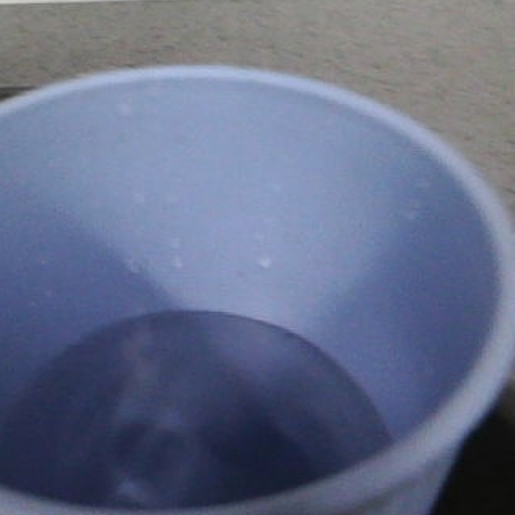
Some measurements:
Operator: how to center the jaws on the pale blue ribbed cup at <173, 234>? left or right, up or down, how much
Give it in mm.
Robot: Right by 2 mm, up by 19 mm.
